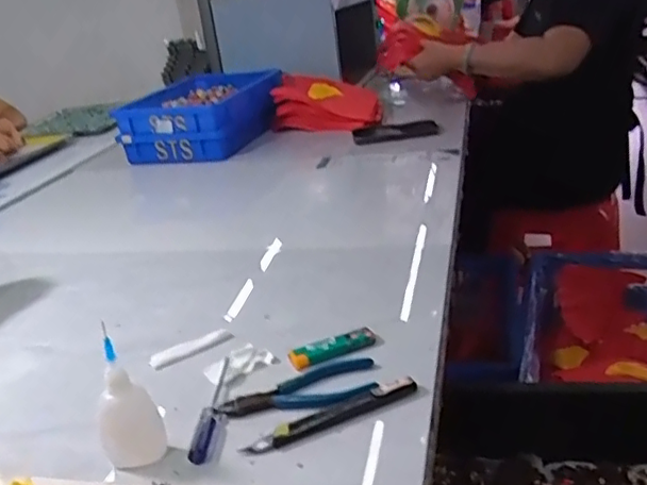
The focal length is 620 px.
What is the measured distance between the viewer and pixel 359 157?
3.725ft

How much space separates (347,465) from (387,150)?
0.757 meters

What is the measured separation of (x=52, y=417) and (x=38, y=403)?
0.091 ft

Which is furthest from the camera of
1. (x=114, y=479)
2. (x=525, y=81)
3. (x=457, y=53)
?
(x=525, y=81)

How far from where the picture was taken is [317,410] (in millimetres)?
489

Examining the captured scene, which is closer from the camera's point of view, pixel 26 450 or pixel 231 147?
pixel 26 450

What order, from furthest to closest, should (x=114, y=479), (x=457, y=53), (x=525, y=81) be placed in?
(x=525, y=81) → (x=457, y=53) → (x=114, y=479)

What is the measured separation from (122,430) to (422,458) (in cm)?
21.6

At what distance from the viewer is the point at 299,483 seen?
43.1cm

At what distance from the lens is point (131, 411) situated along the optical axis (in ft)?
1.485

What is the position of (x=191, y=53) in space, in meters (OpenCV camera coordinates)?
(-0.429, -0.612, 2.023)

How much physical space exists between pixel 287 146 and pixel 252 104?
4.88 inches

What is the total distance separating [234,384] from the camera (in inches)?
21.41

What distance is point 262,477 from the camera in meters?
0.437

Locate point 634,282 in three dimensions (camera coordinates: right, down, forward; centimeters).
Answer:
(68.5, 8.8, 137.4)

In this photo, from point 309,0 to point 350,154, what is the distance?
410 mm

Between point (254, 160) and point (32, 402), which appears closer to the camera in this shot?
point (32, 402)

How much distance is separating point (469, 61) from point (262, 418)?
37.35 inches

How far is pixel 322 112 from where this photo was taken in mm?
1307

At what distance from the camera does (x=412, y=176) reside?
1.072 meters

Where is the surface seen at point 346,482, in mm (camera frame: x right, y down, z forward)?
(16, 166, 431)

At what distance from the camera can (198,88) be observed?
1.392m

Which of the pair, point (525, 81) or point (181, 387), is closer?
point (181, 387)
